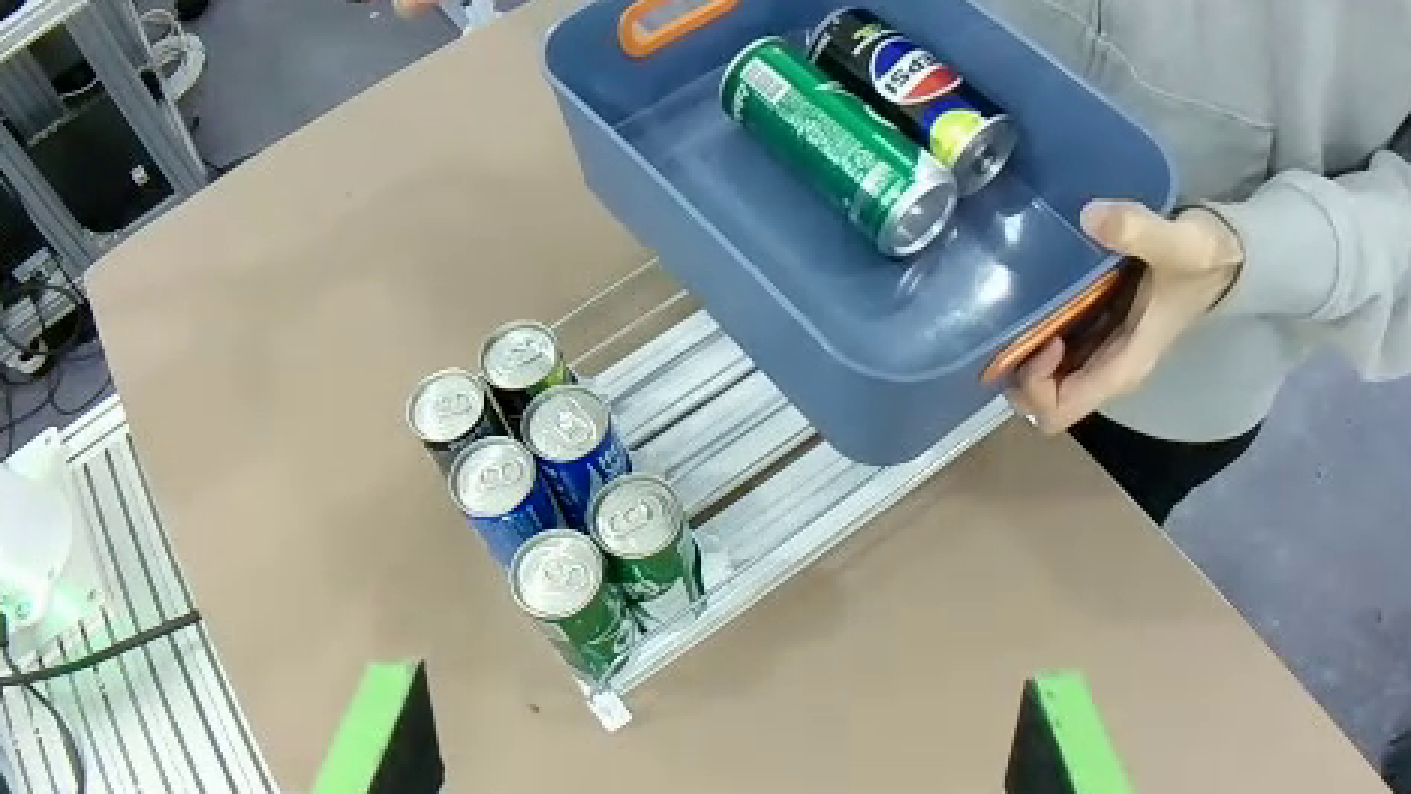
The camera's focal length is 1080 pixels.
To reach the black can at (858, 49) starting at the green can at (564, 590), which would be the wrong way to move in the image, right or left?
left
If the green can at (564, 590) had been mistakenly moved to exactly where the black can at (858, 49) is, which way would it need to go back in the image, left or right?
left
